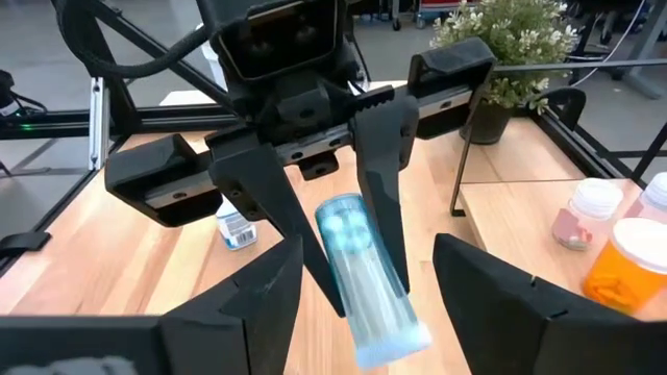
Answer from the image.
- sensor-to-white cap near (598, 194) distance: 278mm
- gripper lateral delta to the white cap near (598, 194): 209mm to the right
